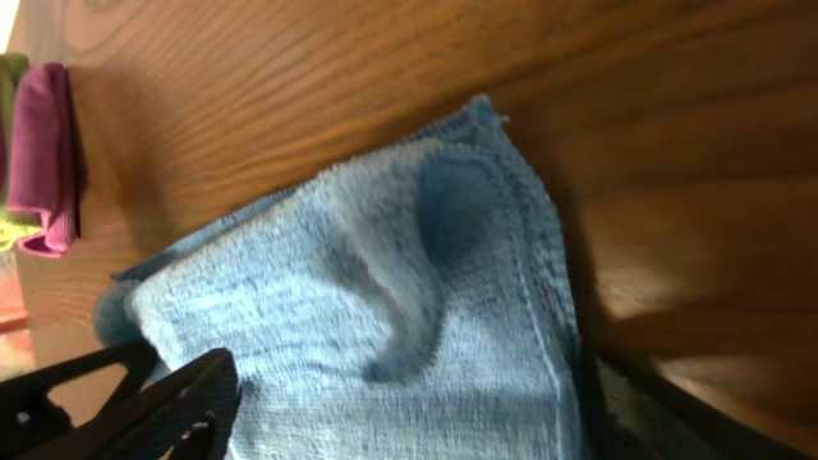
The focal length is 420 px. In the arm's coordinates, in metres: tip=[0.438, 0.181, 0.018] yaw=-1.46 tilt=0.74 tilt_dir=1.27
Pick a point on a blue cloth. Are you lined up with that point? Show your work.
Blue cloth: pixel (382, 318)
Spot straight below the gripper: (450, 352)
Error right in the image ≈ -0.018 m
Error up in the image ≈ 0.007 m
Image right, in the arm's axes = (cos(yaw), sin(yaw)) = (cos(-1.46), sin(-1.46)) = (0.111, -0.994)
Image up, in the arm's axes = (-sin(yaw), cos(yaw)) = (0.994, 0.111)
Move = error right · image right + error up · image up = -0.018 · (0.111, -0.994) + 0.007 · (0.994, 0.111) = (0.005, 0.019) m
Target = tip + move = (0.438, 0.181) + (0.005, 0.019) = (0.443, 0.200) m
Distance to move = √(0.005² + 0.019²) = 0.01965 m
Lined up (within 0.02 m)? 0.01965 < 0.02, so yes
